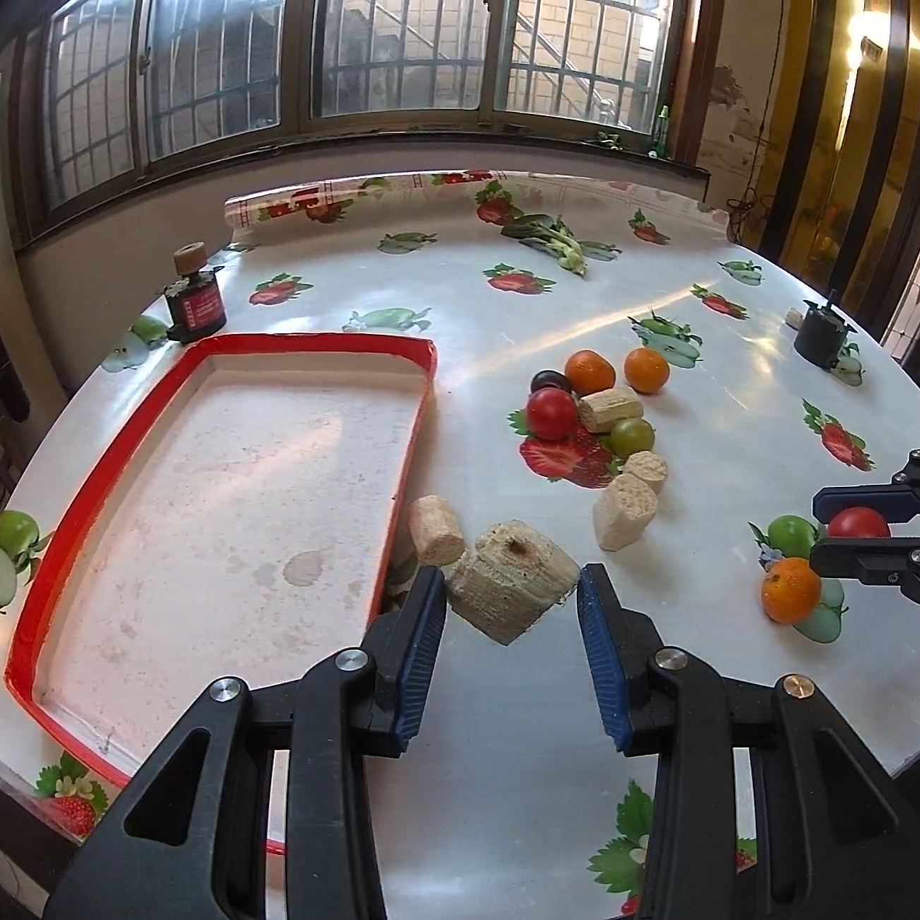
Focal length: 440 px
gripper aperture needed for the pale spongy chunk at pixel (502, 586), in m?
approximately 0.03 meters

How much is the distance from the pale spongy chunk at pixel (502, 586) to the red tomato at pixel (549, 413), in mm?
approximately 165 millimeters

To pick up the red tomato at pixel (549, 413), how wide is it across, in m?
approximately 0.03 meters

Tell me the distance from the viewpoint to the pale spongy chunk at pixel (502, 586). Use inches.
approximately 4 inches

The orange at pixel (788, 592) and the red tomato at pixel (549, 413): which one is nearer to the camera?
the orange

